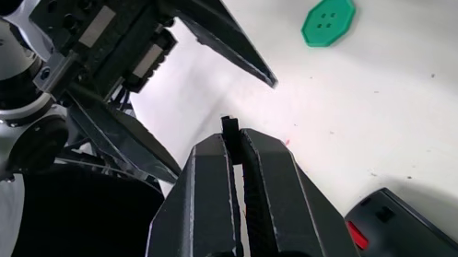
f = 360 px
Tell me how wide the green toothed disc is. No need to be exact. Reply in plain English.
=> For the green toothed disc, the width is 5 cm.
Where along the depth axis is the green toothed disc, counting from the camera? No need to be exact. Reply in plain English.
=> By my estimate, the green toothed disc is 29 cm from the camera.
